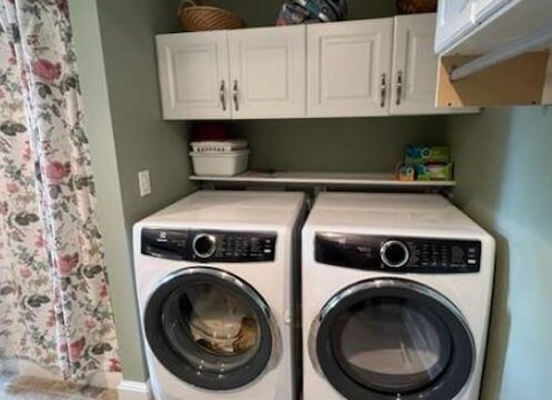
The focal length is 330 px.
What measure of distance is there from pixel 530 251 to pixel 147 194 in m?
1.55

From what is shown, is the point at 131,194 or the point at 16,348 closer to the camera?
the point at 131,194

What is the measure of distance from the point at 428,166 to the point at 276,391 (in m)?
1.34

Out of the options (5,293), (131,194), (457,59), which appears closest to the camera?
(457,59)

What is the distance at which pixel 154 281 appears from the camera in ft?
4.72

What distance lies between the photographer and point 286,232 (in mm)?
1334

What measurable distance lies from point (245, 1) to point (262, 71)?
734 mm

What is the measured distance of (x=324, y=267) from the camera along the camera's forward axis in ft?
4.27

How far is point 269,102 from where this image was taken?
1.69 meters

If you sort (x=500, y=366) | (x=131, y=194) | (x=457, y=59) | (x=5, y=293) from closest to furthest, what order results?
(x=457, y=59)
(x=500, y=366)
(x=131, y=194)
(x=5, y=293)

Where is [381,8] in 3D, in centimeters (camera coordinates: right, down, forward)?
(63, -115, 192)

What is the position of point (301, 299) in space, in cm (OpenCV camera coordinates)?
(11, 45, 153)

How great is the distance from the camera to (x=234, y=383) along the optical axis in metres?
1.49

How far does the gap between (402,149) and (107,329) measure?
77.0 inches

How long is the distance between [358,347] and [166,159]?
1.32m

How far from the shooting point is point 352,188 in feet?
6.94

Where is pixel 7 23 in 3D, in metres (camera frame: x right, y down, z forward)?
(-1.17, -0.77, 1.37)

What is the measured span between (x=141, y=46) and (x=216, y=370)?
1.56 meters

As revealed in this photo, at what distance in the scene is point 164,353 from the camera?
1.52 metres

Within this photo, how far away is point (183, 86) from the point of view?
1718 millimetres

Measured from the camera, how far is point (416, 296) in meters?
1.22

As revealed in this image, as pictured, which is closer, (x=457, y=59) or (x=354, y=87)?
(x=457, y=59)
